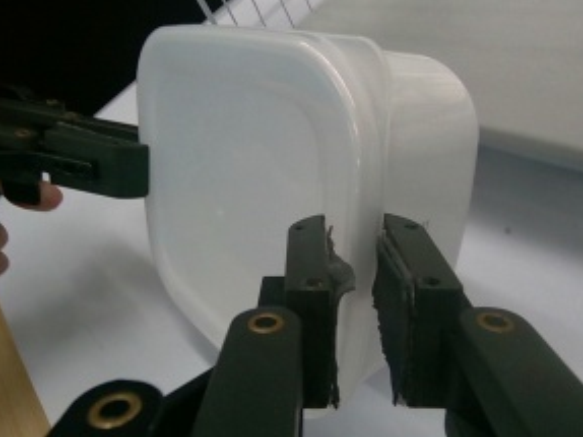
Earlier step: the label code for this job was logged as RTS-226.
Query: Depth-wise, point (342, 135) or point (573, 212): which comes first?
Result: point (342, 135)
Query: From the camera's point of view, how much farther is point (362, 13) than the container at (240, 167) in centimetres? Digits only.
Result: 19.3
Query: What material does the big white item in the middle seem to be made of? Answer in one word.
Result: Plastic
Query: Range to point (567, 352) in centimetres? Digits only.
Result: 15.9
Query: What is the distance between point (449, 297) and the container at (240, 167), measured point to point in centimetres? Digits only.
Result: 10.4
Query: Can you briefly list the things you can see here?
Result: White lidded container, black grippers, fingertips, white surface
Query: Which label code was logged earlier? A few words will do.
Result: Label code RTS-226
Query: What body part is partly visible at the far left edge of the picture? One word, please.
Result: Fingers
